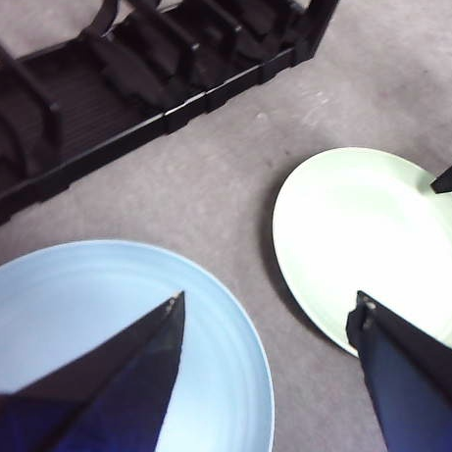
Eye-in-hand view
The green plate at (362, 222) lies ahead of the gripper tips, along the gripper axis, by 25 cm.
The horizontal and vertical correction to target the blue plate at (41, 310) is 14 cm to the left and 8 cm down.
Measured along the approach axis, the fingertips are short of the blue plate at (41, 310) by 13 cm.
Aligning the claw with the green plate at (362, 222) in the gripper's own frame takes 8 cm to the right and 7 cm down.
